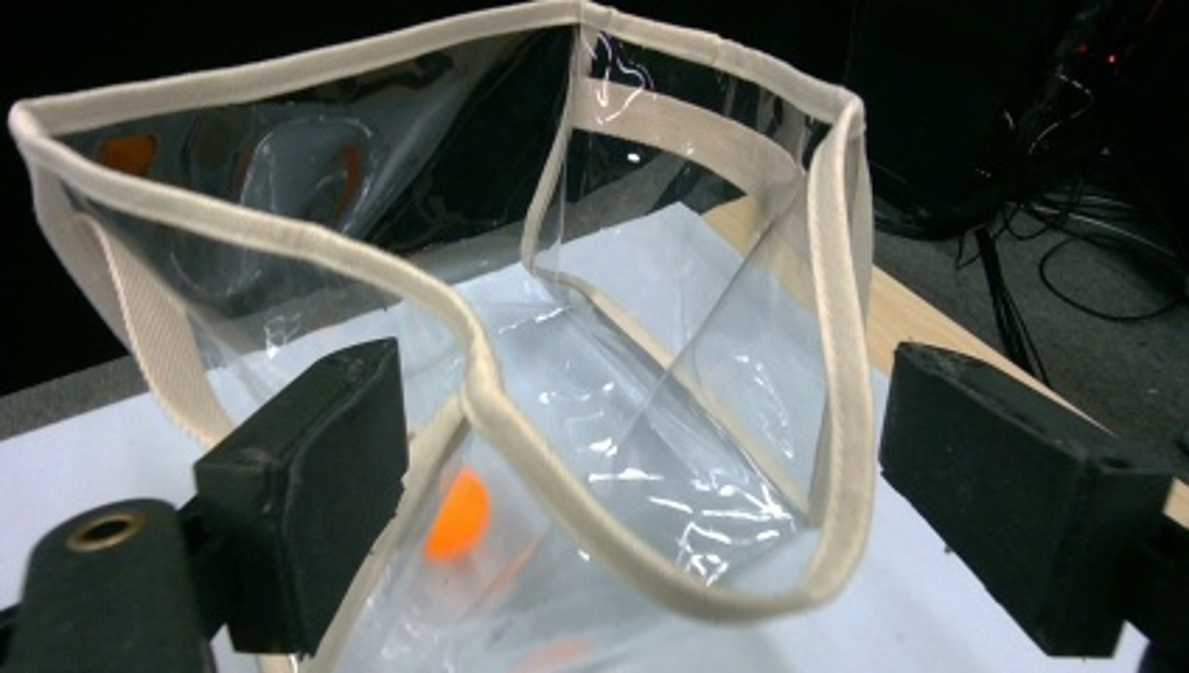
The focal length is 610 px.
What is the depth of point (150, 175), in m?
0.207
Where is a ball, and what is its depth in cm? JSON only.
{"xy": [458, 514], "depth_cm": 31.0}
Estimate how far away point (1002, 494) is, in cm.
7.4
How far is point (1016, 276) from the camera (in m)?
1.378
